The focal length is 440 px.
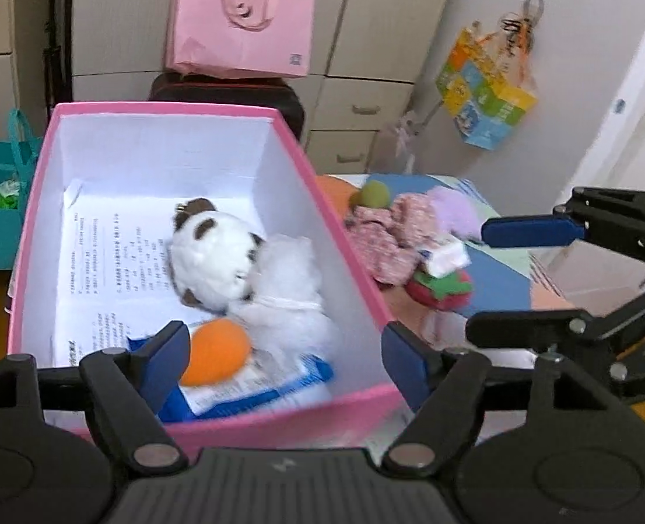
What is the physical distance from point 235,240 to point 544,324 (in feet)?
0.74

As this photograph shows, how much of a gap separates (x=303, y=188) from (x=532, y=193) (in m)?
0.86

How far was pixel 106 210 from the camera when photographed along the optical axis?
38.6cm

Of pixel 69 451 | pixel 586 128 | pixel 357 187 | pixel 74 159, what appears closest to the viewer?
pixel 69 451

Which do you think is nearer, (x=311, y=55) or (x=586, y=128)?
(x=586, y=128)

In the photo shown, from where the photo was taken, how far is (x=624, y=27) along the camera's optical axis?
0.67m

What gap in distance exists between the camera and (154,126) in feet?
1.18

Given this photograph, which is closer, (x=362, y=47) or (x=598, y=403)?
(x=598, y=403)

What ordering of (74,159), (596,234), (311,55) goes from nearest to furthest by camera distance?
(596,234), (74,159), (311,55)

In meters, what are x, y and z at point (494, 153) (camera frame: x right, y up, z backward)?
(0.475, 0.288, -1.102)

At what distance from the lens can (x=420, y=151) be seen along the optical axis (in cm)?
141.1

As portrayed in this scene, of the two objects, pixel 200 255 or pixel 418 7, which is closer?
pixel 200 255

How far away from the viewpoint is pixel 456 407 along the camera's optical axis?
0.08m

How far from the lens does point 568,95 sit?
2.780 ft

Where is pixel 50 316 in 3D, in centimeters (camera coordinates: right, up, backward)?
(-19.6, -4.3, -27.0)

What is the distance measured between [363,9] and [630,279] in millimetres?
1395

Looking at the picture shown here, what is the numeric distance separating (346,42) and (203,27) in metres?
0.47

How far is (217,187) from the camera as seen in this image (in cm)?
43.7

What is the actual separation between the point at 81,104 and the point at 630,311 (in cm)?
40.5

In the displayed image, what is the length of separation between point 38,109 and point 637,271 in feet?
7.11

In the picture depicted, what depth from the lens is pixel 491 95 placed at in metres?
0.94

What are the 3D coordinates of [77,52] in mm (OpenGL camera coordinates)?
(-576, 494, -828)

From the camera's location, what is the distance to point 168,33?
88.7cm
